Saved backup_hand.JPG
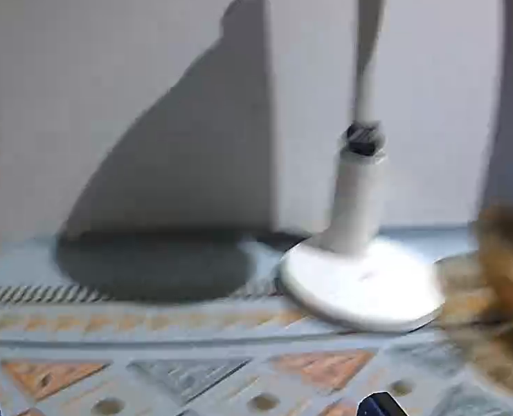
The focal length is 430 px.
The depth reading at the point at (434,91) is 17.3 inches.
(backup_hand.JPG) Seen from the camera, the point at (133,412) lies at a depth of 9.0 inches.
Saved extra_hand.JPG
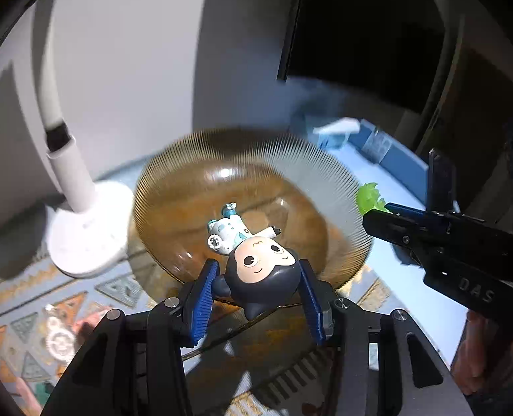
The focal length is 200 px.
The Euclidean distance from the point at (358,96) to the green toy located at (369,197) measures 21.8 inches.
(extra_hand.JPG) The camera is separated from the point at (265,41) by 10.6 inches.
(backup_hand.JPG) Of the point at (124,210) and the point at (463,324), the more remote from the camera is the point at (124,210).
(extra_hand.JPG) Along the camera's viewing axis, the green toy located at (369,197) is 5.5 inches out.
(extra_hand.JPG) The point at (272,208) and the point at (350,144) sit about 14.8 inches from each other.
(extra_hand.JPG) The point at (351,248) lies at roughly 8.0 inches from the camera.
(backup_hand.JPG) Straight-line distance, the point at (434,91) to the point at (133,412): 17.0 inches.
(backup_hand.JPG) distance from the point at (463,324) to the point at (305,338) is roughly 6.1 inches
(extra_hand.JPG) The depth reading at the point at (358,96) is 20.1 inches.
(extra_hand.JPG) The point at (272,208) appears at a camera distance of 11.4 inches.
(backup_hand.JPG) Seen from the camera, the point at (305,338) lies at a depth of 12.3 inches.
